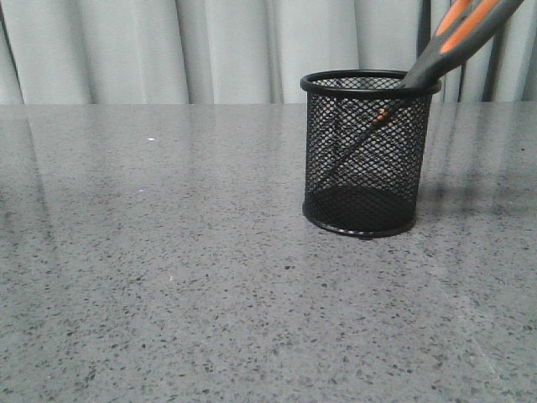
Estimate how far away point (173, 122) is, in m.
0.681
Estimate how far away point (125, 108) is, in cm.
70.9
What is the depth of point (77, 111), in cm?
67.3
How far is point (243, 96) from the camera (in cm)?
67.1
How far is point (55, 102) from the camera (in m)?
0.669
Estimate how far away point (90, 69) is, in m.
0.692
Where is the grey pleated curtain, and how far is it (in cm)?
(53, 52), 63.7 cm
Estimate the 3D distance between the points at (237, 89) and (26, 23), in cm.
32.9
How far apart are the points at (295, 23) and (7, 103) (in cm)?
48.0
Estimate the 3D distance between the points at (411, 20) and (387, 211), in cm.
50.9
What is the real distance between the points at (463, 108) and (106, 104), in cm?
61.1
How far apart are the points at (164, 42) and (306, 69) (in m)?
0.224
